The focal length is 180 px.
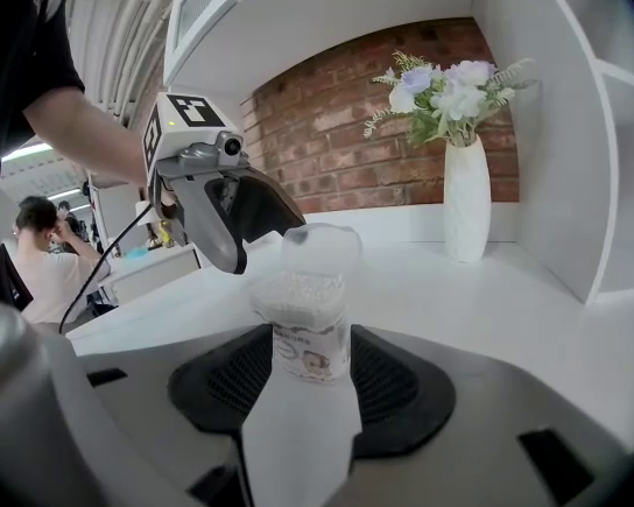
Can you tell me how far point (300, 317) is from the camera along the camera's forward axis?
0.330 feet

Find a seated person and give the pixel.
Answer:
(43,259)

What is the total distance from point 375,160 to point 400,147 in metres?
0.070

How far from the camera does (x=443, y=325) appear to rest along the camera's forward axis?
14.9 cm

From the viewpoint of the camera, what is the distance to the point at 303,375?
0.405ft

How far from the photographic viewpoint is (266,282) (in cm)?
13.3

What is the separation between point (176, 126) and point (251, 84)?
1.634 feet

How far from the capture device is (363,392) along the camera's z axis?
0.082 metres

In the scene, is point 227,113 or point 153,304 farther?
point 227,113

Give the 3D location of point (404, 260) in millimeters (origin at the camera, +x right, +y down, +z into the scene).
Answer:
(155, 14, 295)

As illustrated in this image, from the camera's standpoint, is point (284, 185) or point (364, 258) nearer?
point (364, 258)

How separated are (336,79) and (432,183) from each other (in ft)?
1.269

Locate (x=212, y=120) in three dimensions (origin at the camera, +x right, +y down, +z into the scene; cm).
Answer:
(-10.6, -13.6, 13.5)

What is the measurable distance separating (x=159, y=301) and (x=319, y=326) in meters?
0.384

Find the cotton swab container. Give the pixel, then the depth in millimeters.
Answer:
(311, 340), 104 millimeters

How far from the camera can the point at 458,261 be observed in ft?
0.818

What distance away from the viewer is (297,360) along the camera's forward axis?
117 millimetres

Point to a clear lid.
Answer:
(323, 250)

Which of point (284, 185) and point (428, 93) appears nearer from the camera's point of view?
point (428, 93)

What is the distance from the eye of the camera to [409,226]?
363 millimetres
